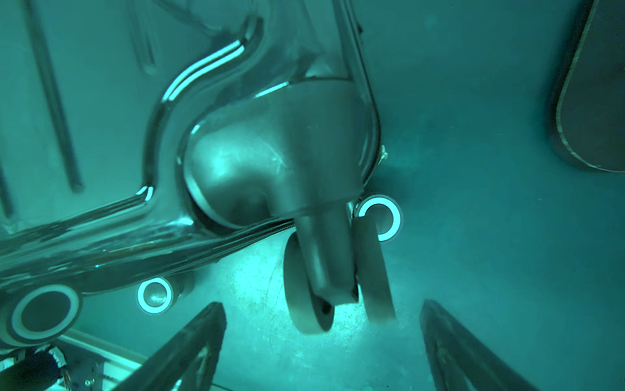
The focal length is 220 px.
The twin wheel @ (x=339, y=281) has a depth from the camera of 9.7 centimeters.
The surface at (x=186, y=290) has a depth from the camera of 35.4 centimeters.
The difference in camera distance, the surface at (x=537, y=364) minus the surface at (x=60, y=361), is -12.7 centimeters.
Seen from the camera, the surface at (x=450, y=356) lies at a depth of 7.3 centimeters.
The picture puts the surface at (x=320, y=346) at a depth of 32.4 centimeters.
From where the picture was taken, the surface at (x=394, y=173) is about 29.4 centimeters away.
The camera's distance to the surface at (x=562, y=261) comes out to 26.1 centimeters.
